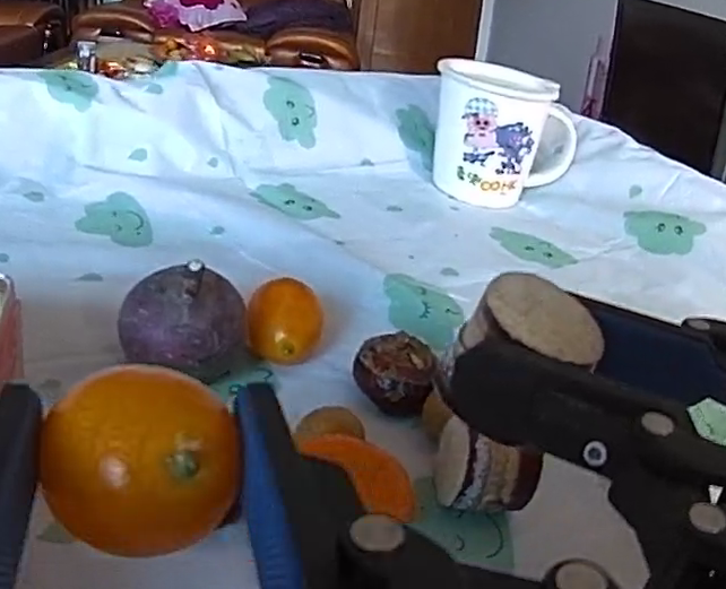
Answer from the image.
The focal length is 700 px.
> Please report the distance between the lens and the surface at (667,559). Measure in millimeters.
Maybe 99 mm.
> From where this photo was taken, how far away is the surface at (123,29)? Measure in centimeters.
Maybe 319 cm.
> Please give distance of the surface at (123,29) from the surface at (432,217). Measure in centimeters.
My estimate is 324 cm.
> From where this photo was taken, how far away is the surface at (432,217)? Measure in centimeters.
That's 49 cm.
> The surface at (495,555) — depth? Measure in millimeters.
225 mm.
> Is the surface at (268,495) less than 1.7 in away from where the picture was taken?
No
